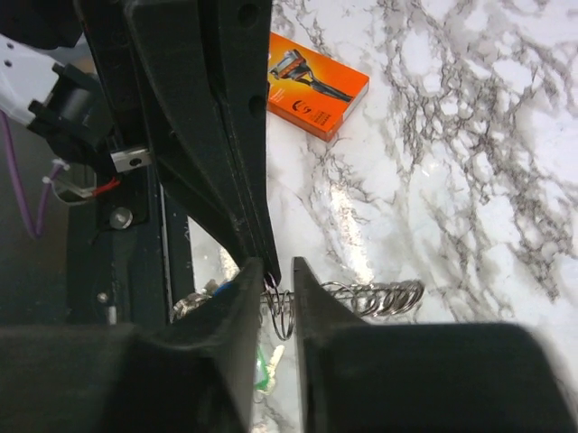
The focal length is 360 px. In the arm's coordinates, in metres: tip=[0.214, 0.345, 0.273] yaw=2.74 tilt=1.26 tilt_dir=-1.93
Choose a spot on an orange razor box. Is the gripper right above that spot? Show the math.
Orange razor box: at (313, 90)
Spot straight below the gripper: (281, 272)
Error right in the picture ≈ 0.011 m
Error up in the picture ≈ 0.291 m
Picture right, in the arm's axes = (cos(yaw), sin(yaw)) = (cos(2.74), sin(2.74)) = (-0.920, 0.391)
Picture up, in the arm's axes = (-sin(yaw), cos(yaw)) = (-0.391, -0.920)
Move = error right · picture right + error up · picture up = 0.011 · (-0.920, 0.391) + 0.291 · (-0.391, -0.920) = (-0.124, -0.263) m
Target = tip + move = (0.214, 0.345) + (-0.124, -0.263) = (0.090, 0.082) m
Distance to move = √((-0.124)² + (-0.263)²) = 0.291 m
Lined up (within 0.02 m)? 0.291 ≥ 0.02, so no
